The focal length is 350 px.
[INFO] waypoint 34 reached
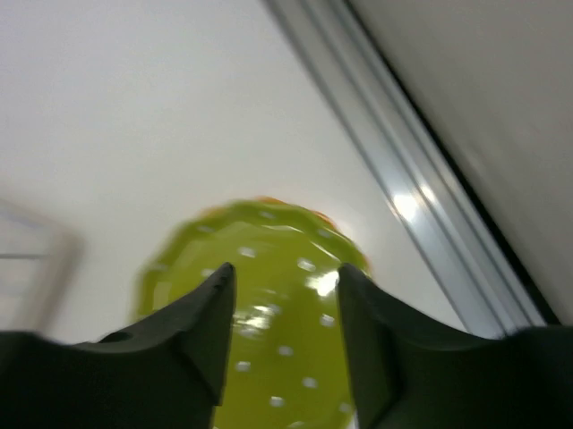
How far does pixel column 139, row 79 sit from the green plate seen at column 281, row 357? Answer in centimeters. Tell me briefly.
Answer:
About 28.8 centimeters apart.
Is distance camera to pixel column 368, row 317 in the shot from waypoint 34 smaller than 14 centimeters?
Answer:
Yes
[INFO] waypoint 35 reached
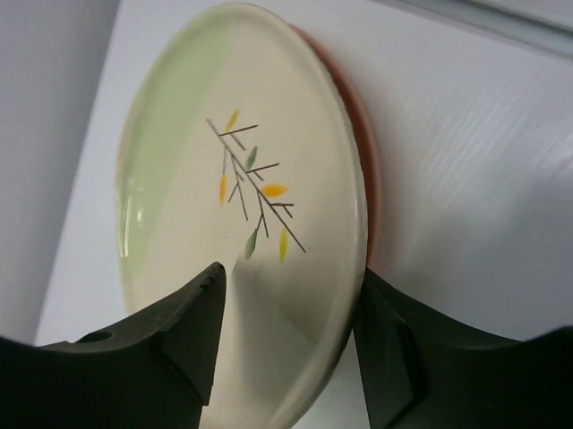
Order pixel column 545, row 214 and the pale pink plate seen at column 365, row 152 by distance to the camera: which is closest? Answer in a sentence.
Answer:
It's pixel column 545, row 214.
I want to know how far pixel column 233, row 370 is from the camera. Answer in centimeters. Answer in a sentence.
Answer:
The camera is 17.1 centimeters from pixel column 233, row 370.
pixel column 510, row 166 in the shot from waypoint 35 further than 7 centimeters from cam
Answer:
Yes
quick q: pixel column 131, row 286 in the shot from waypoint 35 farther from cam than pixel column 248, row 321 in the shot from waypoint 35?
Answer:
Yes
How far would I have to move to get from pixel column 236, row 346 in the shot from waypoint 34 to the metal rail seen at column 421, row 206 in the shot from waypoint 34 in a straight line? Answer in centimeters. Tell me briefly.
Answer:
Estimated: 19.7 centimeters.
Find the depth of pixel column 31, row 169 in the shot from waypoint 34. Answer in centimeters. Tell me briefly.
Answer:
Depth: 32.8 centimeters.
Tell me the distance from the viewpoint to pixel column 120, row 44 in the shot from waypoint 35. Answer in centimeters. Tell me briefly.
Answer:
27.4 centimeters from the camera.
